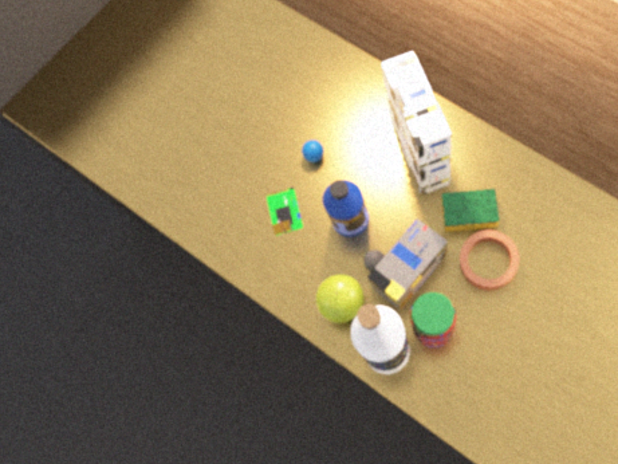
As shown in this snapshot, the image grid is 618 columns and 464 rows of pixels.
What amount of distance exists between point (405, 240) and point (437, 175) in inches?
5.33

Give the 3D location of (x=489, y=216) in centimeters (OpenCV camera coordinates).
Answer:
(31.8, -2.6, 112.1)

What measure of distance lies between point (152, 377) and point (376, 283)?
1.00 meters

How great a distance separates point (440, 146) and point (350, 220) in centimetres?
20.1

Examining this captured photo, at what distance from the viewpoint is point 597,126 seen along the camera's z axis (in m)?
1.29

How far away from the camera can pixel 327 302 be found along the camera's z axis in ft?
3.58

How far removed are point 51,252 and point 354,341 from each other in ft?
4.55

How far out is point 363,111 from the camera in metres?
1.27

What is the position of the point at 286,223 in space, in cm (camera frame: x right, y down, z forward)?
(-3.9, -1.6, 122.7)

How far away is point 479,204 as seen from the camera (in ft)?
3.71

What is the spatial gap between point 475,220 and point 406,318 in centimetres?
20.9

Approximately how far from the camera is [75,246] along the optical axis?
6.732ft

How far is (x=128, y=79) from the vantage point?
139.8 cm

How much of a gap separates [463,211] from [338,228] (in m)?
0.22

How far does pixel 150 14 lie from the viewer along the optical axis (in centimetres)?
144.4

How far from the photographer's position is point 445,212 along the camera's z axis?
1139 mm

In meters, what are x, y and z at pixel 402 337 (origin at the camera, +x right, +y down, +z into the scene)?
(0.135, 0.151, 0.934)

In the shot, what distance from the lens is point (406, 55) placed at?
3.481 ft
